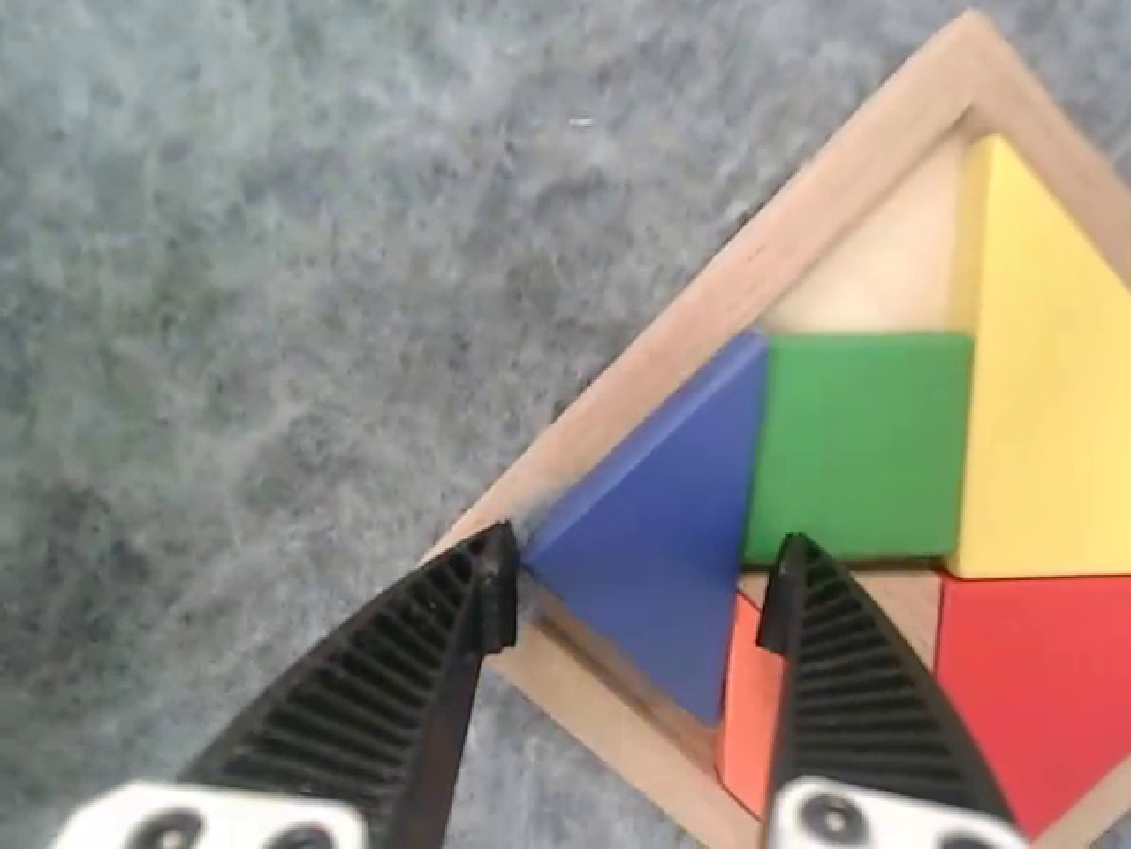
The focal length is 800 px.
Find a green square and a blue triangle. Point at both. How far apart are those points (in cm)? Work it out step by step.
Green square: pixel (857, 467), depth ≈ 13.3 cm
Blue triangle: pixel (638, 547), depth ≈ 13.1 cm
Difference across the image ≈ 3.9 cm
Depth difference = 13.3 - 13.1 = 0.2 cm
Straight-line distance = sqrt(difference across the image^2 + depth difference^2) = sqrt(3.9^2 + 0.2^2) = 3.9 cm
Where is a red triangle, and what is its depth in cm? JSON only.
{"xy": [1034, 667], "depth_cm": 13.9}
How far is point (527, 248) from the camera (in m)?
0.130
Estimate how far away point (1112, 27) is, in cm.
13.0
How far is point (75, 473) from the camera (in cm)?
13.3
